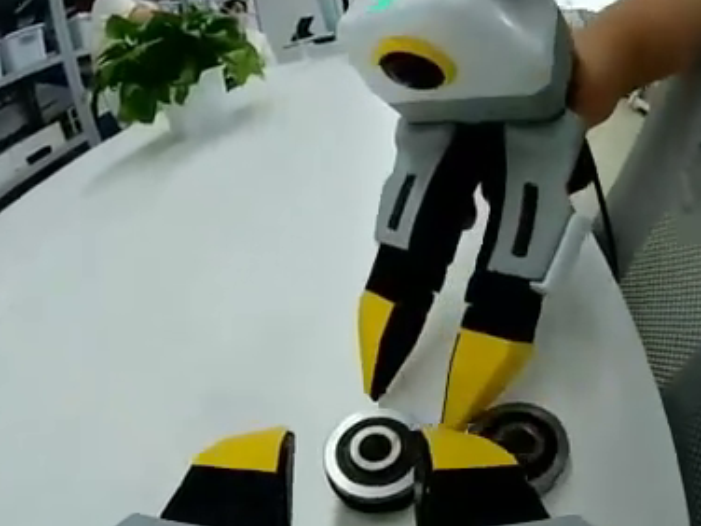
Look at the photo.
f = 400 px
From where the camera stands, is pixel x=560, y=185 or pixel x=582, y=263 closer?
pixel x=560, y=185
Tell which is farther away: pixel x=573, y=290 or pixel x=314, y=118.
pixel x=314, y=118
What's the range from the camera to pixel x=524, y=6? [m]
0.100
Estimate depth: pixel x=355, y=172. [m]
0.411
Depth reading at pixel x=138, y=336? [m]
0.246
